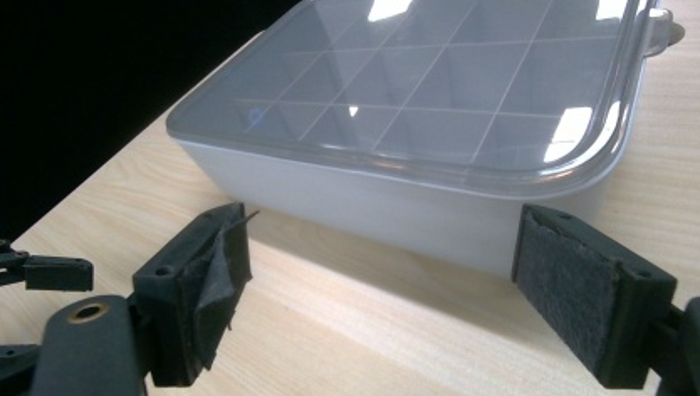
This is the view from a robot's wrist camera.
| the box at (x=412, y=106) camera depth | 0.243 m. |
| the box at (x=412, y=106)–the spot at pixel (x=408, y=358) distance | 0.155 m. |
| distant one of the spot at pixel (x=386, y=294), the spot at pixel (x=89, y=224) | The spot at pixel (x=89, y=224). |
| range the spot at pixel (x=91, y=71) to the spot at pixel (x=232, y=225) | 0.778 m. |
